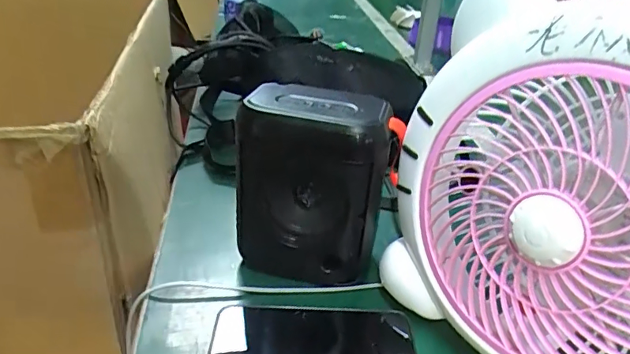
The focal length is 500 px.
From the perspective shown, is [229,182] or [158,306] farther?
[229,182]

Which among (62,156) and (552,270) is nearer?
(552,270)

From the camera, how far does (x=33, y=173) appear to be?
1.132 ft

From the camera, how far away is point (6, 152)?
1.089 feet

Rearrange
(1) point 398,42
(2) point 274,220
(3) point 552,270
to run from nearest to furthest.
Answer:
(3) point 552,270, (2) point 274,220, (1) point 398,42

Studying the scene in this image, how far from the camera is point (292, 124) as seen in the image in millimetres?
379

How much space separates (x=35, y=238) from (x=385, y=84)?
0.489m

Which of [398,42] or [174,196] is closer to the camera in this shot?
[174,196]

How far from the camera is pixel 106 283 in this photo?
1.377 feet

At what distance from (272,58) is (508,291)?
40.3 cm

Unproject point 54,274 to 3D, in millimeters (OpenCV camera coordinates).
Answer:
(-206, 77, 393)

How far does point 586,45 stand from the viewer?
0.878 ft

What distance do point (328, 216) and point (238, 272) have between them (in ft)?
0.346

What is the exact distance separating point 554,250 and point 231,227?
0.304 meters

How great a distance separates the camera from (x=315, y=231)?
0.415 m

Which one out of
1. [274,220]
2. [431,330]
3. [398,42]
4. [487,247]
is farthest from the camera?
[398,42]

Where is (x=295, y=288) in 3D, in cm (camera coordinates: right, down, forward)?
(-1.6, 9.4, 42.2)

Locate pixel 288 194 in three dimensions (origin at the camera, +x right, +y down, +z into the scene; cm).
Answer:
(-2.2, 1.5, 42.1)

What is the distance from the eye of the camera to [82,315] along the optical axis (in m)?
0.427

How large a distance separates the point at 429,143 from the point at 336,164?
7.3cm

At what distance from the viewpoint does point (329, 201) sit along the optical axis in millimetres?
404

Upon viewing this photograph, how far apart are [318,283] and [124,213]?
17.0 centimetres

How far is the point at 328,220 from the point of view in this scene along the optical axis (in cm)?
40.7
